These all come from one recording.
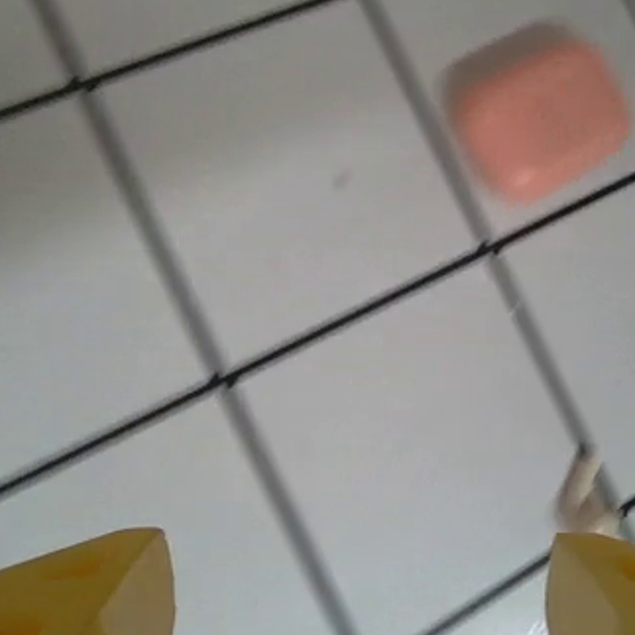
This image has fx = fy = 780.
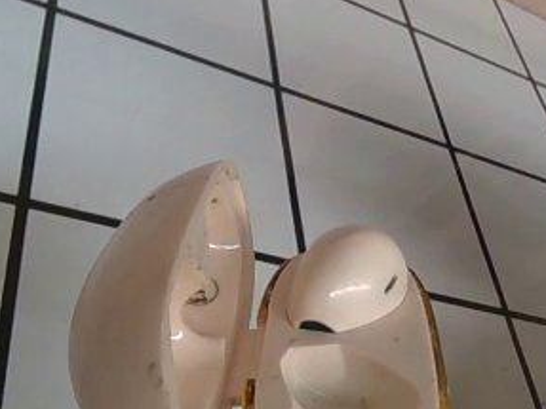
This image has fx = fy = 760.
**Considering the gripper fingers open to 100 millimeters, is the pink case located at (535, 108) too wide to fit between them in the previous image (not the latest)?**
no

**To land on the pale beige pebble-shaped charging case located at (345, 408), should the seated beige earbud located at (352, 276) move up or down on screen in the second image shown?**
down

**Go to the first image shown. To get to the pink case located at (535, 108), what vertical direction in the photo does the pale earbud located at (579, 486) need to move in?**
up

